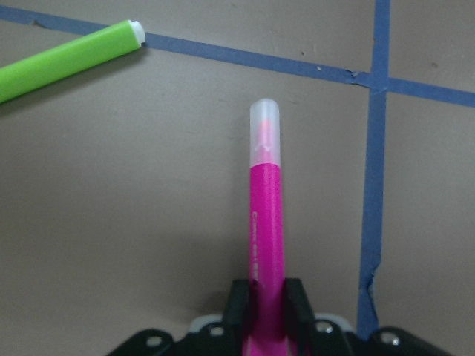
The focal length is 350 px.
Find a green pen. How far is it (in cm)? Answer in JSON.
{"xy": [67, 63], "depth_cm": 18.2}
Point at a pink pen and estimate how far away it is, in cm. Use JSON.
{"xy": [266, 237], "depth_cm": 14.8}
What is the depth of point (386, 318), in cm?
15.7
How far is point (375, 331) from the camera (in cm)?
11.0
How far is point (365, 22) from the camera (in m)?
0.213
